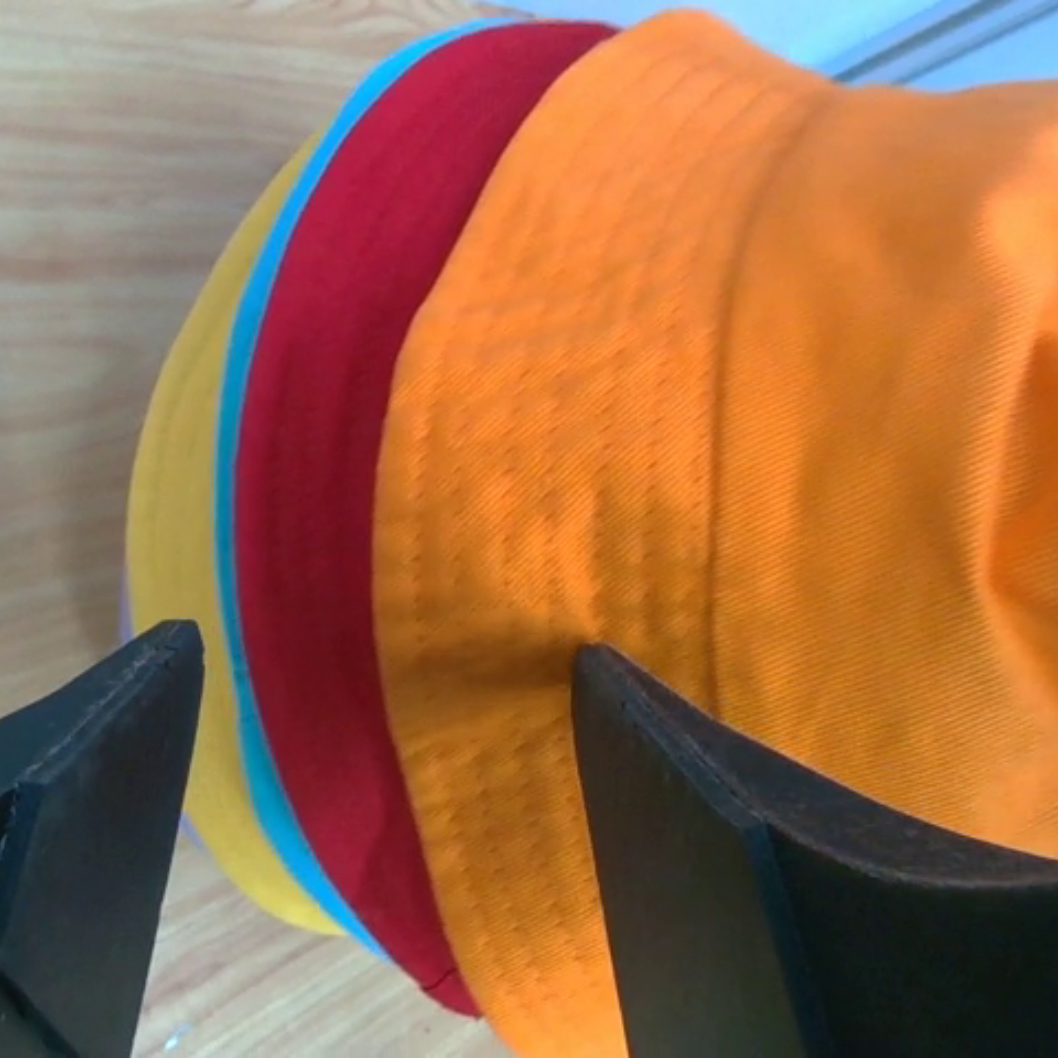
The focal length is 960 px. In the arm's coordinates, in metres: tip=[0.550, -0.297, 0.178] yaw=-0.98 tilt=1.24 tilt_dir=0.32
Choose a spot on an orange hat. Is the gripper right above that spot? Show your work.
Orange hat: at (849, 408)
Going straight down, the gripper lands at: (373, 658)
Gap right in the picture ≈ 0.030 m
Gap up in the picture ≈ 0.029 m
Picture right, in the arm's axes = (cos(yaw), sin(yaw)) = (cos(-0.98), sin(-0.98)) = (0.557, -0.830)
Picture up, in the arm's axes = (-sin(yaw), cos(yaw)) = (0.830, 0.557)
Move = gap right × picture right + gap up × picture up = 0.030 × (0.557, -0.830) + 0.029 × (0.830, 0.557) = (0.041, -0.009) m
Goal = tip + move = (0.550, -0.297) + (0.041, -0.009) = (0.591, -0.306) m
Length of the move = √(0.041² + (-0.009)²) = 0.042 m
Lined up (within 0.02 m)? 0.042 ≥ 0.02, so no
